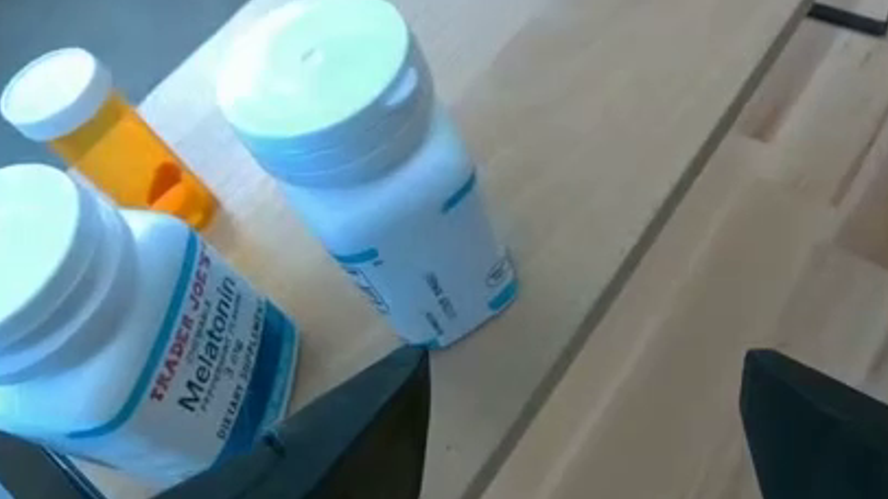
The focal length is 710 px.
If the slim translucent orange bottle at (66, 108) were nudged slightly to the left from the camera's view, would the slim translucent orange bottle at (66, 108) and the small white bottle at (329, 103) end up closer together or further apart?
further apart
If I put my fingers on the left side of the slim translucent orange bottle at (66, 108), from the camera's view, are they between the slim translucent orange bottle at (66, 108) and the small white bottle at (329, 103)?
no
